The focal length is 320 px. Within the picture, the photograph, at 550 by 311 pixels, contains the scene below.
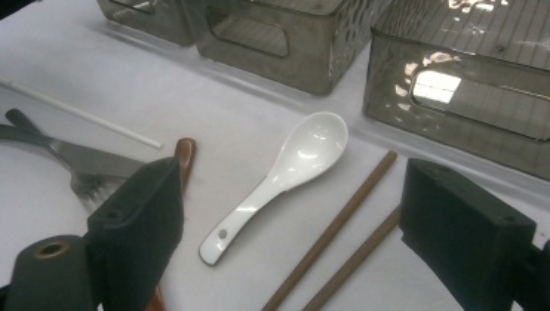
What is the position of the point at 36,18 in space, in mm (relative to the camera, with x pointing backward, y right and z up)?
(-421, -325, 187)

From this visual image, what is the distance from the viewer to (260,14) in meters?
0.245

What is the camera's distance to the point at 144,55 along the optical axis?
0.348 metres

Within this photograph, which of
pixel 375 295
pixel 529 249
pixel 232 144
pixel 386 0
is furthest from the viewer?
pixel 386 0

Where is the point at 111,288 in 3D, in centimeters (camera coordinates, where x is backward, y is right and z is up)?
(-6.6, -3.4, -2.8)

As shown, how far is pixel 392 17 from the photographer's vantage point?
22.9cm

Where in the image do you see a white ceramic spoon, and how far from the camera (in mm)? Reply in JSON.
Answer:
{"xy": [282, 176], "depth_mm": 237}

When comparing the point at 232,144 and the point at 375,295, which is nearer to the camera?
the point at 375,295

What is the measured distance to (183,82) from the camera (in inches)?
12.36

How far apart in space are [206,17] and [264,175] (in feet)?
0.504

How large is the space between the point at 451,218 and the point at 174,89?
28.0 centimetres

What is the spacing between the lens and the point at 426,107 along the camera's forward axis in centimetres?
22.4

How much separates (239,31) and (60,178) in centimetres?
22.4

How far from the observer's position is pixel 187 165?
245 millimetres

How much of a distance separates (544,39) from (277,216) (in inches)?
11.69

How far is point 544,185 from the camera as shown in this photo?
0.706ft

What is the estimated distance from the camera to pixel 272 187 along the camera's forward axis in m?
0.229

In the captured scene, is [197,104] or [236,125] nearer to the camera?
[236,125]
